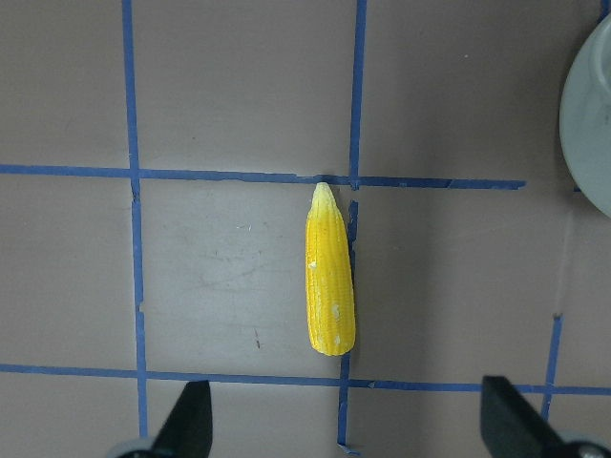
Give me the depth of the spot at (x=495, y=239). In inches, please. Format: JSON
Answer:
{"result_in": 19.2}
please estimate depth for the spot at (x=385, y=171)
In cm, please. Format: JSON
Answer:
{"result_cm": 47.6}
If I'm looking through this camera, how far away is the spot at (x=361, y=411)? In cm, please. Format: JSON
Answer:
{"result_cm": 53.0}
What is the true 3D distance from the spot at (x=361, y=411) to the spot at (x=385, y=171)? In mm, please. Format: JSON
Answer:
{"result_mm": 287}
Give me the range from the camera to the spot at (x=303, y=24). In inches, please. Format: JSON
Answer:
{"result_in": 17.7}
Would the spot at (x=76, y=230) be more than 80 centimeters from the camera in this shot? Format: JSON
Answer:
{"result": false}
